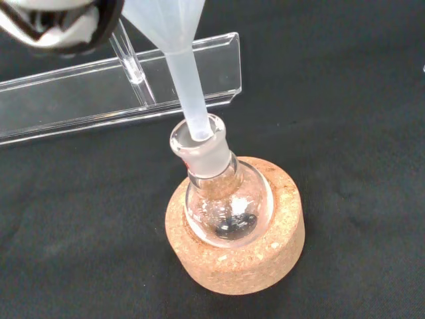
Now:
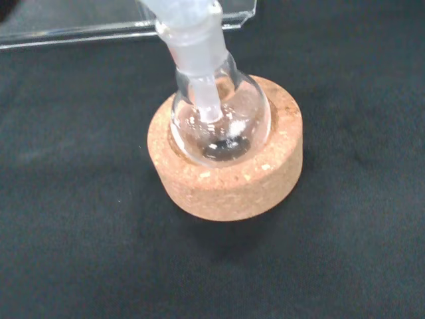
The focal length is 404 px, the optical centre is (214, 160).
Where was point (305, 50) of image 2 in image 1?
[291, 120]
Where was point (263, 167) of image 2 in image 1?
[272, 245]
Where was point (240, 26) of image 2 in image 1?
[229, 101]
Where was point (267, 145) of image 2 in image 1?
[273, 223]
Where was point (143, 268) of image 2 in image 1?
out of view
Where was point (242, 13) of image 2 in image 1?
[230, 91]
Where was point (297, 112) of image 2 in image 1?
[295, 189]
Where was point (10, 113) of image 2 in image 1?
[30, 208]
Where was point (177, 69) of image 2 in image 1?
[190, 172]
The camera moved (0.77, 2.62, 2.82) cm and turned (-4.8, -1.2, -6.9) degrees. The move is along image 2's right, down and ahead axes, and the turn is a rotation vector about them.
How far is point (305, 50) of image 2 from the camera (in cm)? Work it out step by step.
Same point in image 1: (291, 120)
Lens distortion: small
With the camera's turn undone = (291, 120) rotated by (4.8, 1.2, 6.9) degrees = (307, 96)
Disparity in y = 96 − 50 = 46 px
Pixels from centre = 96 − 160 = -64 px
Depth = (focal length × move down − pixels from centre × move ahead) / disparity = (404 × 2.62 − (-64) × 2.82) / 46 = (1058.48 − (-180.48)) / 46 = 1238.96 / 46 = 26.9 cm
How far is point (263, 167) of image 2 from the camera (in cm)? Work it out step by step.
Same point in image 1: (272, 245)
Lens distortion: small
With the camera's turn undone = (272, 245) rotated by (4.8, 1.2, 6.9) degrees = (271, 217)
Disparity in y = 217 − 167 = 50 px
Pixels from centre = 217 − 160 = 57 px
Depth = (focal length × move down − pixels from centre × move ahead) / disparity = (404 × 2.62 − 57 × 2.82) / 50 = (1058.48 − 160.74) / 50 = 897.74 / 50 = 18.0 cm
